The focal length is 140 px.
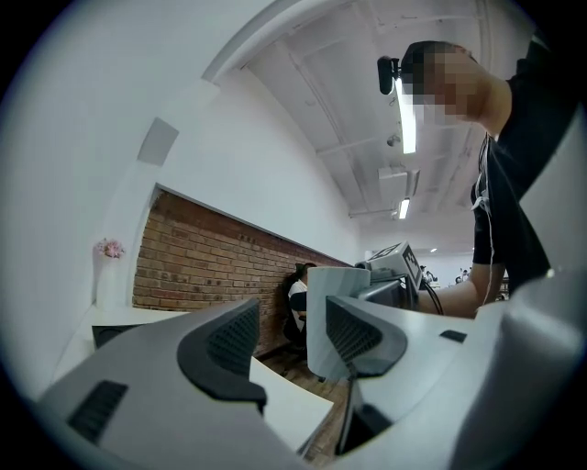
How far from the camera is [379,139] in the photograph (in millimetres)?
1587

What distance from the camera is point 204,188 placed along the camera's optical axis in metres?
0.752

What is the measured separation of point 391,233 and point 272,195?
4.452m

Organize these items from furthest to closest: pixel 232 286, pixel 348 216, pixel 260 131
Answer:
pixel 348 216, pixel 260 131, pixel 232 286

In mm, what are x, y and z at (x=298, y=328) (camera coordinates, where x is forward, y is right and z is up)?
(1199, 56, -922)

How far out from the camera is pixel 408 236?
3.683 meters

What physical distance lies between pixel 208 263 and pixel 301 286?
891 mm

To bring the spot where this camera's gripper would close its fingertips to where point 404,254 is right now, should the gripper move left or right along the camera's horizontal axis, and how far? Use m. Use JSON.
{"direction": "right", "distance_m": 0.147}

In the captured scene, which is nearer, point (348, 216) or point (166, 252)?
point (166, 252)

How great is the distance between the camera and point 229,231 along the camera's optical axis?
3.372 feet

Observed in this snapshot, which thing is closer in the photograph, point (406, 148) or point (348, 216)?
point (406, 148)

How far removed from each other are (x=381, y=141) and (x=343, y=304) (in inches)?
107.76

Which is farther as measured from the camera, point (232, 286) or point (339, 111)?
point (339, 111)

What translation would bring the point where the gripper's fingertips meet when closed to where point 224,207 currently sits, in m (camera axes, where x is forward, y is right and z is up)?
(0.761, -0.470, 0.235)

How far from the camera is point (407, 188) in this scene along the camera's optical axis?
2089 millimetres

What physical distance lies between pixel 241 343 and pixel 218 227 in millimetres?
1034

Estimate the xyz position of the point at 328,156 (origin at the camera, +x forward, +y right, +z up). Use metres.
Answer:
(2.178, 0.624, 1.342)

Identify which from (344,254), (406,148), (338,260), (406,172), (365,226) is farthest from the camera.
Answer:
(365,226)

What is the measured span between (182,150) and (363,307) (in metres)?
1.032

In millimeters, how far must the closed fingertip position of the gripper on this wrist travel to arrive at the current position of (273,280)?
1373

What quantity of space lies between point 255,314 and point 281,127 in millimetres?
1831

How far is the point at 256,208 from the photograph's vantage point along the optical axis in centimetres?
109.7

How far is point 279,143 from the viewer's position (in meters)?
1.347

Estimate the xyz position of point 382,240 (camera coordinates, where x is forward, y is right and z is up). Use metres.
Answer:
(4.170, 2.986, -0.238)

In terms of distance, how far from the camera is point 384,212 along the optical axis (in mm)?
3123

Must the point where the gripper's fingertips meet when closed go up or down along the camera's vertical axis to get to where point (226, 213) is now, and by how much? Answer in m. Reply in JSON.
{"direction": "up", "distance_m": 0.194}

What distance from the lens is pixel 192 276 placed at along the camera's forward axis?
777mm
